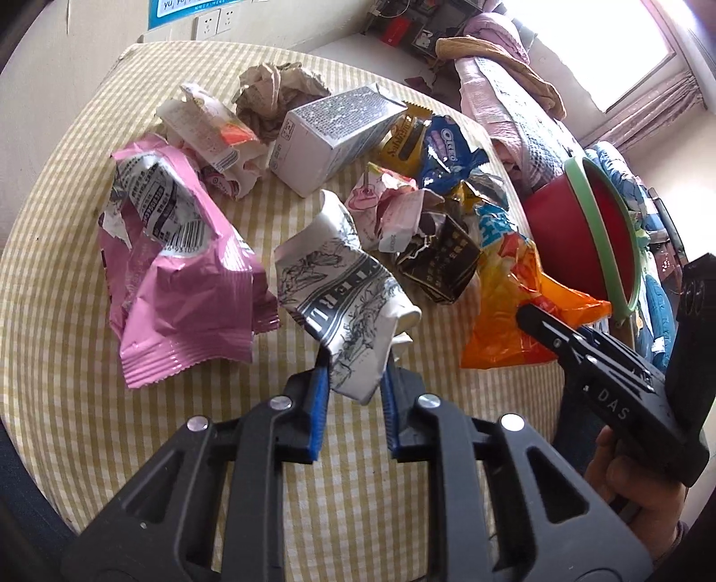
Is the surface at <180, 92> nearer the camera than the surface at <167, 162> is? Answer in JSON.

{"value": false}

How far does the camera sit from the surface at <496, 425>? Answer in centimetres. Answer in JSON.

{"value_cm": 6.6}

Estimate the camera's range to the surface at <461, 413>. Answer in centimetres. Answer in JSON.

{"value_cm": 7.0}

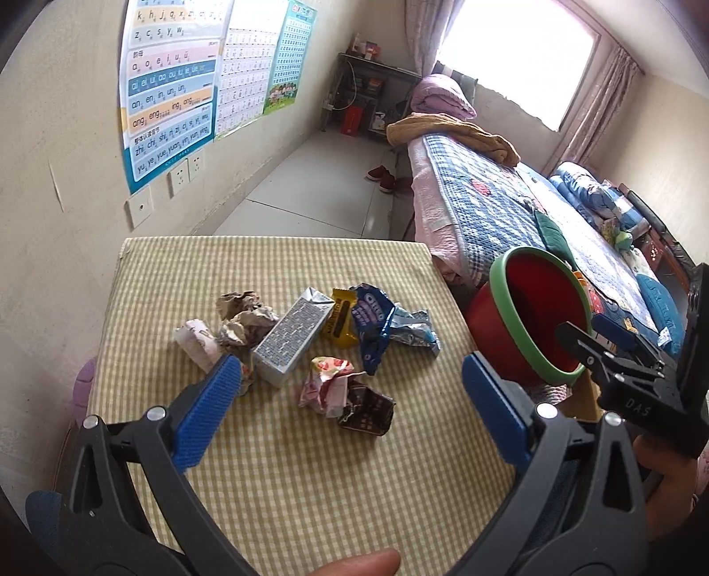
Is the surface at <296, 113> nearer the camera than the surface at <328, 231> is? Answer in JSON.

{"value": false}

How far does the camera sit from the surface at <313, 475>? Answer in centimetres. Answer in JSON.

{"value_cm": 22.5}

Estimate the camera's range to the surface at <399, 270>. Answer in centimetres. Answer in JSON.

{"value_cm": 46.5}

